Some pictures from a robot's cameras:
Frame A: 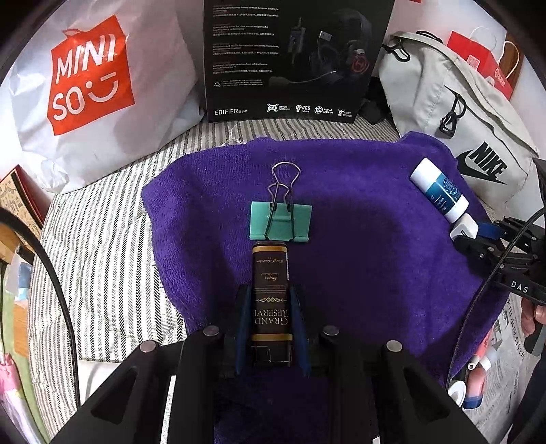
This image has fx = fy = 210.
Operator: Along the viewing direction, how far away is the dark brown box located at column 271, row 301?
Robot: 0.116 meters
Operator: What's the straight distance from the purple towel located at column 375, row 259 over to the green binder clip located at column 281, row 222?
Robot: 0.079 meters
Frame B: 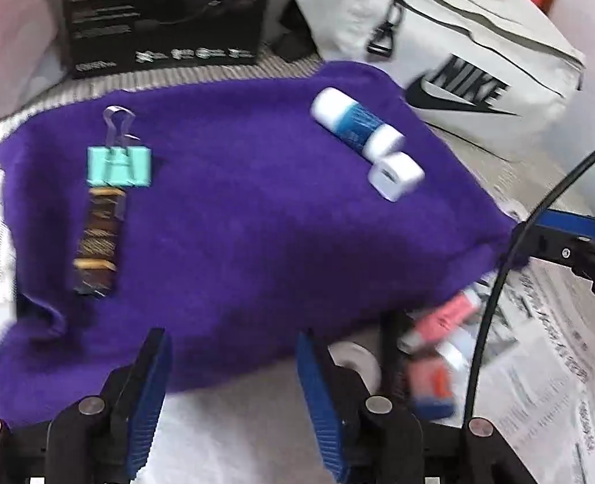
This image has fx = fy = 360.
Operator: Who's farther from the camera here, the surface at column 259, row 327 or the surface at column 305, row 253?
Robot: the surface at column 305, row 253
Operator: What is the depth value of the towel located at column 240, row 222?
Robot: 0.226 meters
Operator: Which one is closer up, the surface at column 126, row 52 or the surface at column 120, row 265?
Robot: the surface at column 120, row 265
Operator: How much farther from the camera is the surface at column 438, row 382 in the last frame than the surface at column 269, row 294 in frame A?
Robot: 0.053 meters
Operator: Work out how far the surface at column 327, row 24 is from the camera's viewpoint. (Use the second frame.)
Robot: 0.341 meters
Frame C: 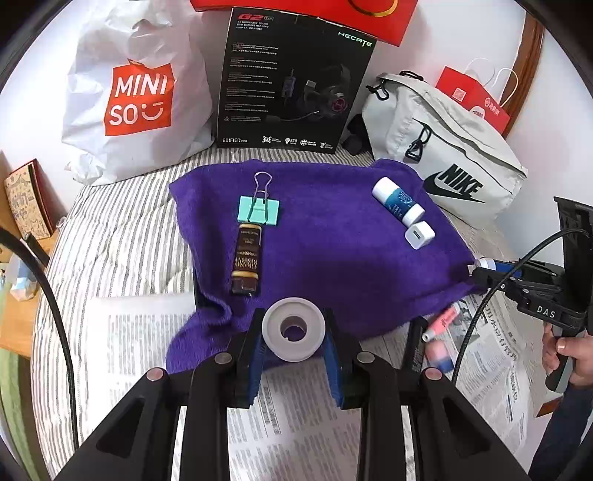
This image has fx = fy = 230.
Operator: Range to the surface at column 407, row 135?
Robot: 0.296 meters
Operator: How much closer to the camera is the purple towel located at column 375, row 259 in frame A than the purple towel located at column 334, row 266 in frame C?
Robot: 0.078 meters
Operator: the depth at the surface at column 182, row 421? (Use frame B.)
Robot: 0.153 meters
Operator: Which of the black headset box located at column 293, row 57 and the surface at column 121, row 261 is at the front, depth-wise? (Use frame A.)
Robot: the surface at column 121, row 261
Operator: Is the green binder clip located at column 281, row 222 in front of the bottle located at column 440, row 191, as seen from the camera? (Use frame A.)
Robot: yes
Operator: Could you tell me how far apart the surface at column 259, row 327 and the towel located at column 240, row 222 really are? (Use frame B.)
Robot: 0.072 meters
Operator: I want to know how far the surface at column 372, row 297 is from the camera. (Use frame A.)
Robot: 0.132 meters
